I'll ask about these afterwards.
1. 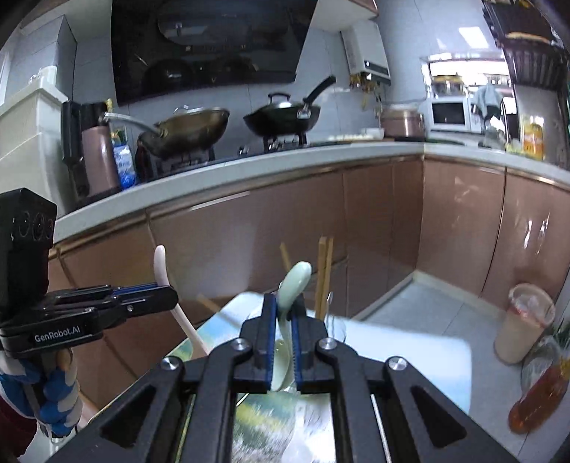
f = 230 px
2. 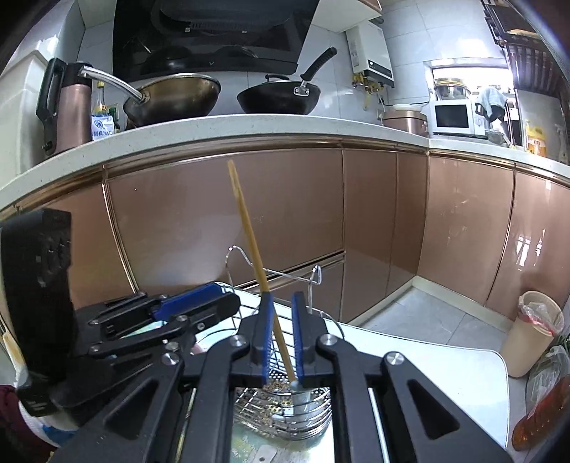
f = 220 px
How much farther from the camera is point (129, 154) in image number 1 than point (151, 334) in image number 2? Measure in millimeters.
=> 485
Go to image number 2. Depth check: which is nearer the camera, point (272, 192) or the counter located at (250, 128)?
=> counter located at (250, 128)
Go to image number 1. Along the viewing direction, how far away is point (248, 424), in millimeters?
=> 259
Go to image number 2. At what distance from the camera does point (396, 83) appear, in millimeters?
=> 1152
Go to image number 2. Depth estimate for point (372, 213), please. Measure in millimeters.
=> 668
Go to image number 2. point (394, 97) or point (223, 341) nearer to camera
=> point (223, 341)
